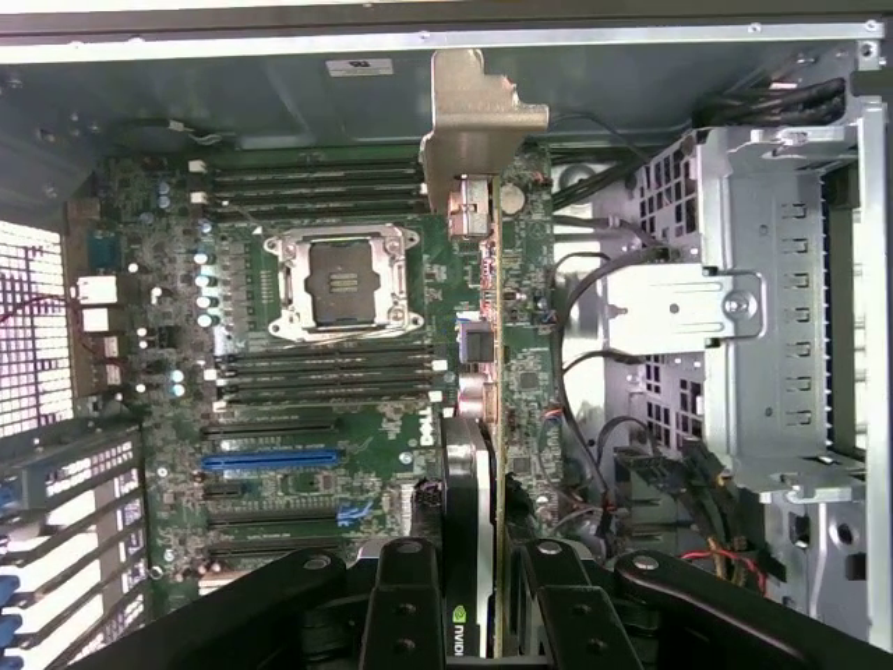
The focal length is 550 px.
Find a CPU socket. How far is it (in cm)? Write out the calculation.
Pixel: (342, 272)
Edge pixels: (280, 286), (405, 280)
Size in the image = sqrt((405 - 280)^2 + (286 - 280)^2) = 125 px
True size ≈ 8.3 cm
Depth = focal length * true size / size in the image = 550 * 8.3 / 125 = 36.5 cm
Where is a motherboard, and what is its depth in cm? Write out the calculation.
Pixel: (293, 328)
Edge pixels: (107, 389), (547, 351)
Size in the image = sqrt((547 - 107)^2 + (389 - 351)^2) = 442 px
True size ≈ 29.3 cm
Depth = focal length * true size / size in the image = 550 * 29.3 / 442 = 36.5 cm
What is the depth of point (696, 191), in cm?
30.1
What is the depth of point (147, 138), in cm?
33.1
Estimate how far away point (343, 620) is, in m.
0.10
